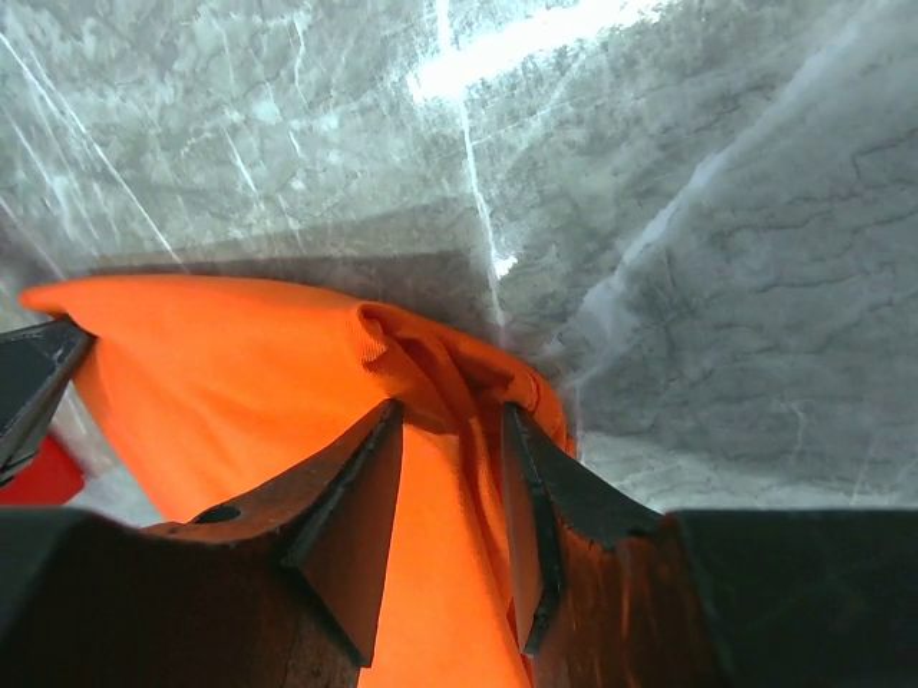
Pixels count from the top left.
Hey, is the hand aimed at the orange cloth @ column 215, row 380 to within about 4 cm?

No.

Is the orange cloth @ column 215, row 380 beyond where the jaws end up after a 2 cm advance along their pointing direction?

Yes.

